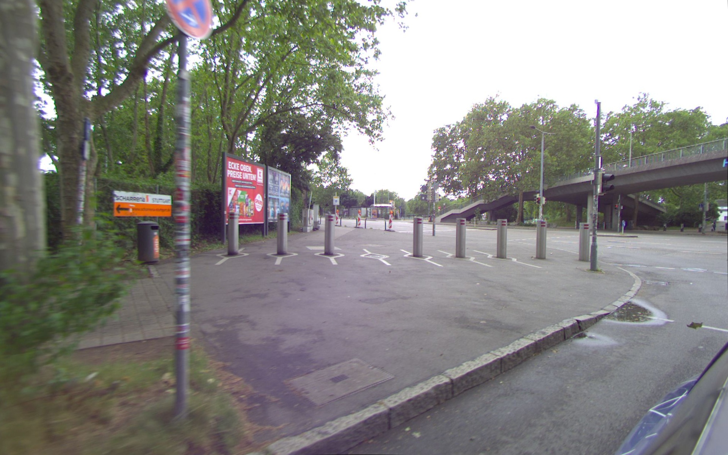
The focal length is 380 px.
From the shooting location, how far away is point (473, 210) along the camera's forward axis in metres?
56.1

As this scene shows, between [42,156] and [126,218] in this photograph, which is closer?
[42,156]

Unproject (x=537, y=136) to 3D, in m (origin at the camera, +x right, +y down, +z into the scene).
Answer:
(21.51, -10.03, 45.31)

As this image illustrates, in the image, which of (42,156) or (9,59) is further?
(42,156)

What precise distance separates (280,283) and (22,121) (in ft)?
17.3

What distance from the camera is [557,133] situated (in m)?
43.6

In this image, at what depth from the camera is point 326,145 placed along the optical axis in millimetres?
27301

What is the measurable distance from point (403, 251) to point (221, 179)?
24.4 ft

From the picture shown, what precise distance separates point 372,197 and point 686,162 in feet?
167

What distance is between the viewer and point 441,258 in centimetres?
1193

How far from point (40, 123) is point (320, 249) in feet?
36.0

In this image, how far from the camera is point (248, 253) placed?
462 inches

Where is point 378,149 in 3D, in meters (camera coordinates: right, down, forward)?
(1.20, -4.33, 23.01)

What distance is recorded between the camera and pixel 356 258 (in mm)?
11333

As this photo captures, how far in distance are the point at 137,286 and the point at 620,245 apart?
20.8 m

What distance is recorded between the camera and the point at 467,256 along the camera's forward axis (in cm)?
1273

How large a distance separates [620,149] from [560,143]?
6.72m

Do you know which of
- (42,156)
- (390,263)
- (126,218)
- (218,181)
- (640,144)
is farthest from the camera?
(640,144)

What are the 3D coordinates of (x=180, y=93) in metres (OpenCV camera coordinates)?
(-1.10, -0.77, 2.32)

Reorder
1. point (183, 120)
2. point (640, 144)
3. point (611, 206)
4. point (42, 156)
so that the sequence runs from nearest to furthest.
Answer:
point (183, 120), point (42, 156), point (640, 144), point (611, 206)

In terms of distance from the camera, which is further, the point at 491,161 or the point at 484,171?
the point at 491,161

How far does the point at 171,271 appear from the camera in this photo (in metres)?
8.50

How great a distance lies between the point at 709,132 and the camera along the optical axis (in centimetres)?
5331
